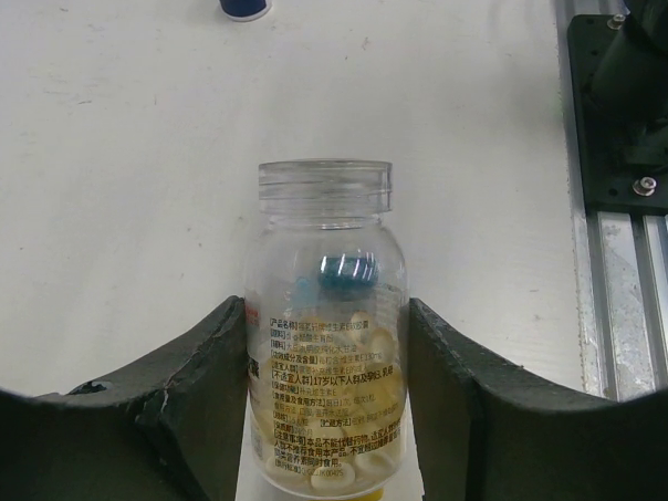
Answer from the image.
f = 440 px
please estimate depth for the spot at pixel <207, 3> 443 millimeters.
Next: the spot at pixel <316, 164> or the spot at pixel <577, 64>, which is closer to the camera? The spot at pixel <316, 164>.
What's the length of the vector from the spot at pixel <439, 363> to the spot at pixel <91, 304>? 283 millimeters.
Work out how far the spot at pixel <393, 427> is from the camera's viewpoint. 122 millimeters.
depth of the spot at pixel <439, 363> 98 millimeters.
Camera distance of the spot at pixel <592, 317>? 272 millimeters.
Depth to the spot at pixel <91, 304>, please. 302 millimeters.
